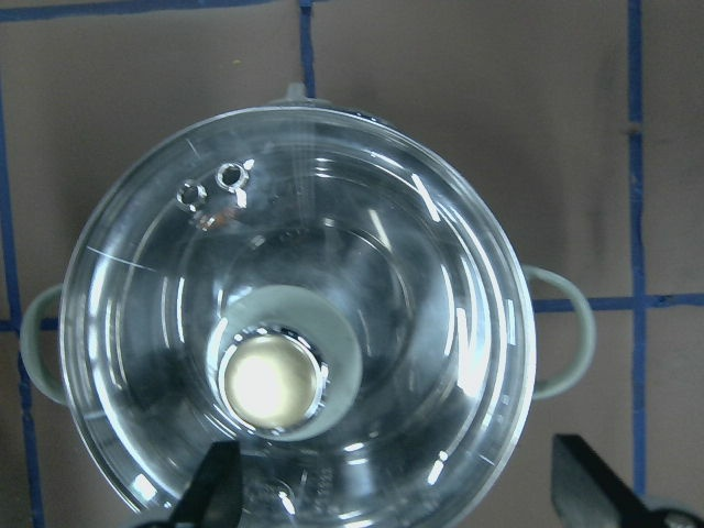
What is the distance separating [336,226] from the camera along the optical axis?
1.106ft

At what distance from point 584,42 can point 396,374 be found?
0.28 meters

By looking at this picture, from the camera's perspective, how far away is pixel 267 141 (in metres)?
0.27

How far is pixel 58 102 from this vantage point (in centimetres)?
38.7

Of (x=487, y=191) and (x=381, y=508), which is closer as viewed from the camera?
(x=381, y=508)

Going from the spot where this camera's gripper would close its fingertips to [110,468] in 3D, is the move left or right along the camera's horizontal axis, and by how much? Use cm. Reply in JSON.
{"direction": "left", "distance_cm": 14.0}

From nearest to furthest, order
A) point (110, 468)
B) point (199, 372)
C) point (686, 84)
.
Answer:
point (110, 468) < point (199, 372) < point (686, 84)

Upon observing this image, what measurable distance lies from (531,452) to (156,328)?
0.29 m

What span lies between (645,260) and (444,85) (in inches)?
7.85

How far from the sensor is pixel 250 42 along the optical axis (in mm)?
380

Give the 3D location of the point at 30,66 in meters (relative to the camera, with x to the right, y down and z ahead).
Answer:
(-0.251, -0.149, 0.386)

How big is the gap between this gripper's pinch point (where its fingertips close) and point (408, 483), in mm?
139

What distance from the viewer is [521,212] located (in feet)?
1.25

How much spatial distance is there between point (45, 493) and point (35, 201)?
0.769 ft

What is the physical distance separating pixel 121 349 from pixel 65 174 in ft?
0.61

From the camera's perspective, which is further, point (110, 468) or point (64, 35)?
point (64, 35)

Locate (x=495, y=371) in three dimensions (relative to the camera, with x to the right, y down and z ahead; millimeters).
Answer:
(73, 59, 270)

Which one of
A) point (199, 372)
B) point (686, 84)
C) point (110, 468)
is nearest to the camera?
point (110, 468)

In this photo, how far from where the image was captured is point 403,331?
1.135 ft

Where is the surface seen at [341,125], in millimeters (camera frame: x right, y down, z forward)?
(-9, -69, 260)

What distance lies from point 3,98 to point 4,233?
0.10 metres

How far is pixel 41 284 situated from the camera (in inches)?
15.64

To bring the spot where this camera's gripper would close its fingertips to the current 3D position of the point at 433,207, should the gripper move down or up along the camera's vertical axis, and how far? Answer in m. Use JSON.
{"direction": "up", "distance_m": 0.089}

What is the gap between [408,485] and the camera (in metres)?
0.28

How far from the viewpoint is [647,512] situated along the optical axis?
10.9cm

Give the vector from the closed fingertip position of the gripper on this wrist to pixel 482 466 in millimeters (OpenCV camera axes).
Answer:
(53, 46, 101)

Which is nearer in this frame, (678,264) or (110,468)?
(110,468)
